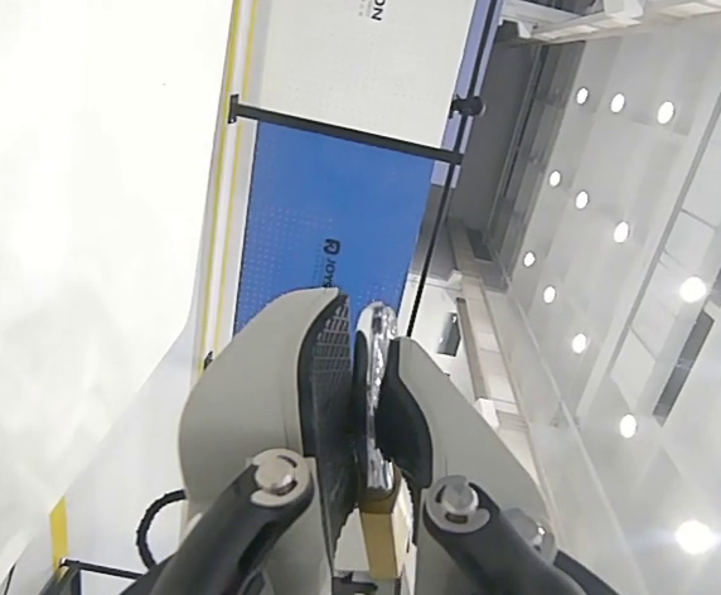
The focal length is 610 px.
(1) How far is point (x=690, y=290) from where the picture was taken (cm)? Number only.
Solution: 557.7
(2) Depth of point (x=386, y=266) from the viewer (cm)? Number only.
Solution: 324.5
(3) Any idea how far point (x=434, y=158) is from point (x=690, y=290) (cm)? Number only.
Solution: 381.7
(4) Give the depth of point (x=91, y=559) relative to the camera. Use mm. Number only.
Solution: 2321
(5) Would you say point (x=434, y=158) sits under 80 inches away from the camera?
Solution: No.
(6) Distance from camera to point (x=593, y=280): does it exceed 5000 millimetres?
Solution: Yes.
